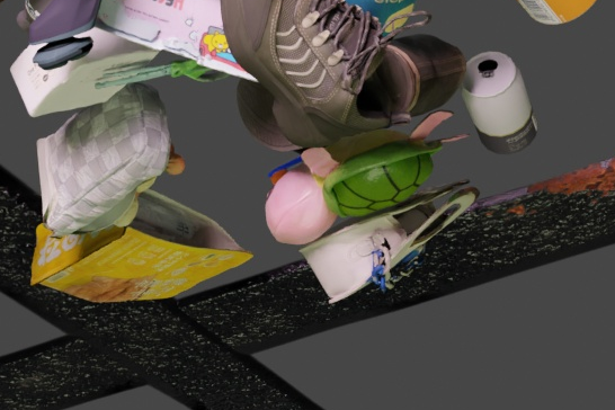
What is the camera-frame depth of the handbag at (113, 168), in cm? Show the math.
Edges: (128, 84), (127, 223)
True span parallel to the image plane ≈ 14.3 cm
Span in pixels = √((128 − 127)² + (223 − 84)²) = 139 px
Focal length ≈ 1030 px
Distance from the camera = focal length × true span ÷ span in pixels = 1030 × 14.3 ÷ 139 = 106.0 cm
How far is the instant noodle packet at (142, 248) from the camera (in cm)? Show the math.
Edges: (33, 283), (218, 224)
True span parallel to the image plane ≈ 23.6 cm
Span in pixels = √((218 − 33)² + (283 − 224)²) = 194 px
Distance from the camera = focal length × true span ÷ span in pixels = 1030 × 23.6 ÷ 194 = 125.3 cm
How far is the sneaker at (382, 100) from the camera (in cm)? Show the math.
Edges: (243, 123), (465, 61)
True span parallel to the image plane ≈ 23.1 cm
Span in pixels = √((465 − 243)² + (123 − 61)²) = 230 px
Distance from the camera = focal length × true span ÷ span in pixels = 1030 × 23.1 ÷ 230 = 103.4 cm
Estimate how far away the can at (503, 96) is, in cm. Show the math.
Edges: (481, 53), (514, 152)
True span parallel to the image plane ≈ 11.1 cm
Span in pixels = √((514 − 481)² + (152 − 53)²) = 104 px
Distance from the camera = focal length × true span ÷ span in pixels = 1030 × 11.1 ÷ 104 = 109.9 cm
